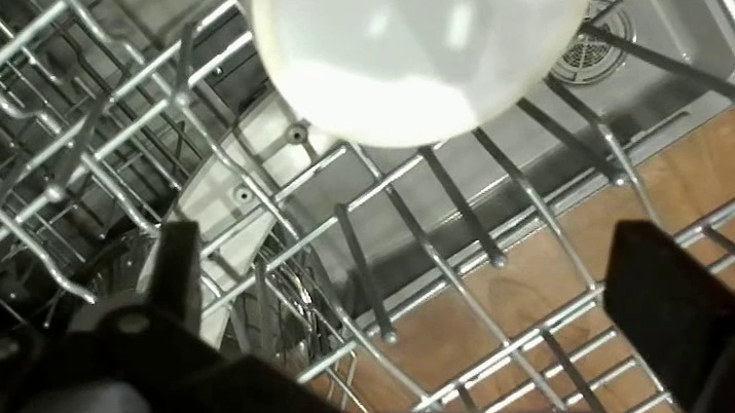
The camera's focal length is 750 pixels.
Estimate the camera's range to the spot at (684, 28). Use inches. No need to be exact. Around 28 inches
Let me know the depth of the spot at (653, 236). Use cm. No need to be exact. Around 16 centimeters
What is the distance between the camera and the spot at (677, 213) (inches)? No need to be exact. Around 41 inches
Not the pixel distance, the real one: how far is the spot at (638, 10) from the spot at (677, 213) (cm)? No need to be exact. Around 43 centimeters
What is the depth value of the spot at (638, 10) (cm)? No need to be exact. Around 69 centimeters
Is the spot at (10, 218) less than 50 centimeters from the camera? Yes
